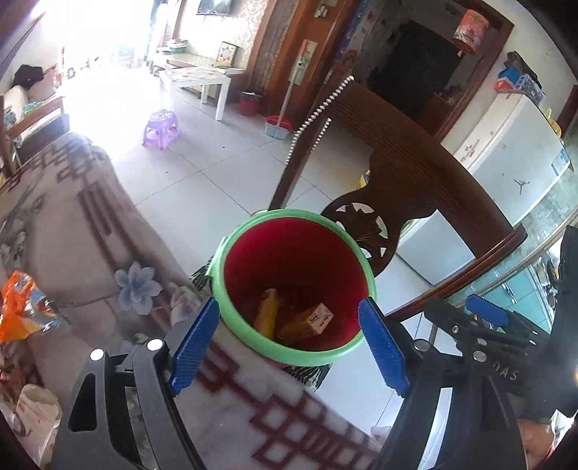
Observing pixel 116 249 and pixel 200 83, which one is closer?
pixel 116 249

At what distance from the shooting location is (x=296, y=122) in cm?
196.4

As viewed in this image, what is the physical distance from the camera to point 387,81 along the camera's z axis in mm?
2574

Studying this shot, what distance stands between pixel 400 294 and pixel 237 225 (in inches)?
43.83

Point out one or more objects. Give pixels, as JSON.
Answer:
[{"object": "crumpled orange wrapper", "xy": [22, 311]}]

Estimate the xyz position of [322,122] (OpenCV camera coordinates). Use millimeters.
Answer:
(59, -215, 350)

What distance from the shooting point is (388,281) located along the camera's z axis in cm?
134.1

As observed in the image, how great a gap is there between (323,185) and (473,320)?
1665mm

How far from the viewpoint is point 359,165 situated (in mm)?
2081

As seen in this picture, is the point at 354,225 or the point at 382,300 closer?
the point at 354,225

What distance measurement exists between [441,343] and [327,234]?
1453 mm

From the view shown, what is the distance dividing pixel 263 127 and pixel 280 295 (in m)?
1.90

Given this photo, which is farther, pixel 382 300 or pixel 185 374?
pixel 382 300

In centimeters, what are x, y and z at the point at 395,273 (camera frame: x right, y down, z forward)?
(72.8, 20.7, 140.0)

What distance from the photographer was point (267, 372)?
20.1 centimetres

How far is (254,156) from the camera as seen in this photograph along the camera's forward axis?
63.77 inches

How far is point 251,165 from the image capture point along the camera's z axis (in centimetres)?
154.6

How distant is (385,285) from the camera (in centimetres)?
131.3
